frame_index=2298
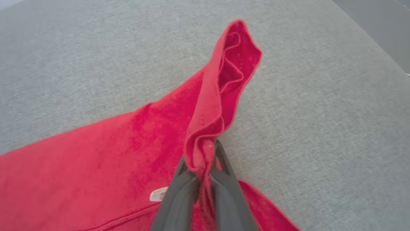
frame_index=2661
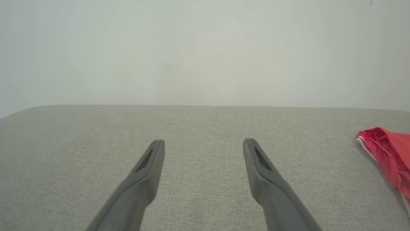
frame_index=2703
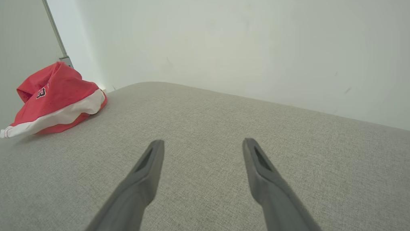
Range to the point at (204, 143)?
27.4 cm.
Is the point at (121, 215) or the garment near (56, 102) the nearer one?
The point at (121, 215).
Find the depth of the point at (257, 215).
17.0 cm.
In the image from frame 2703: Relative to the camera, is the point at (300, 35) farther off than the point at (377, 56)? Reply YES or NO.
YES.
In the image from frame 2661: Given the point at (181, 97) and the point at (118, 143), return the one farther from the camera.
The point at (181, 97).
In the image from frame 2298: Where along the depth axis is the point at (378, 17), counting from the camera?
67.1 cm.
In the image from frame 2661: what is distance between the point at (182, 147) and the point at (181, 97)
35.9 cm.
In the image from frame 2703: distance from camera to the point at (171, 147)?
27.3 cm.
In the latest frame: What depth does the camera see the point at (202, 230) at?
16.7 cm.
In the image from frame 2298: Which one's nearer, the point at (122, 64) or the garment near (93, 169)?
The garment near (93, 169).
